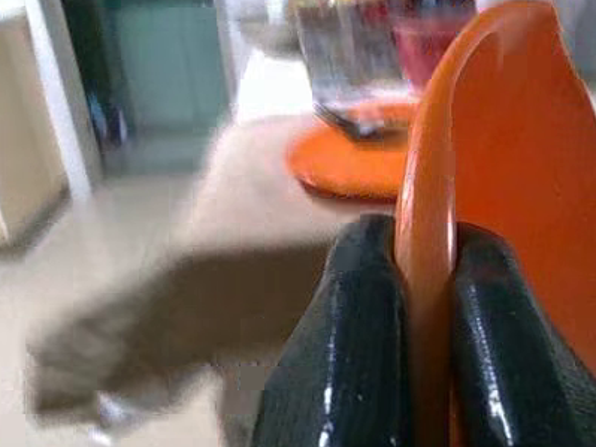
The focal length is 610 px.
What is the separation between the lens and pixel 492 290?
0.226 feet

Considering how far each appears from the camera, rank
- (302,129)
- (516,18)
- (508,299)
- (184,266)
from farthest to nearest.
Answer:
(302,129)
(184,266)
(516,18)
(508,299)

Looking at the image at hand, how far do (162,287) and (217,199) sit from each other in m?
0.085

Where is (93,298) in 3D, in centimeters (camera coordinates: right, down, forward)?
(-13.5, 5.0, 42.6)

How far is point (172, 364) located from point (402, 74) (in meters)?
0.488

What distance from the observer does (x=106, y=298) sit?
417 millimetres

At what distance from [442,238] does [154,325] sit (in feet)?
1.174

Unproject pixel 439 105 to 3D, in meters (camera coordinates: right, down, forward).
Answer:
(0.023, -0.019, 0.097)

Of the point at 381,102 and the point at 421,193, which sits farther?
the point at 381,102

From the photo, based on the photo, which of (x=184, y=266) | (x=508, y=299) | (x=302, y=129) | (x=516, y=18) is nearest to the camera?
(x=508, y=299)

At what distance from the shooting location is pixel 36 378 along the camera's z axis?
420mm

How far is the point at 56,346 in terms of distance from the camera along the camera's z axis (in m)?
0.423

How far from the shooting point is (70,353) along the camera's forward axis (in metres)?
0.419

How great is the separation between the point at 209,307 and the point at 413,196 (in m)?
0.341

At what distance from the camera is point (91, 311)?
421 millimetres

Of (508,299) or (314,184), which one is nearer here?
(508,299)

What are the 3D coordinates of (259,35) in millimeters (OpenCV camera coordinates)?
(-60, -299, 971)

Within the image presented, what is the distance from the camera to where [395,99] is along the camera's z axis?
2.314ft

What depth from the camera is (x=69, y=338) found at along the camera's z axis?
42.2 cm

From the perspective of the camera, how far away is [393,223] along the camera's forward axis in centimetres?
8.7

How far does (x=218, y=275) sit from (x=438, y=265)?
13.16 inches
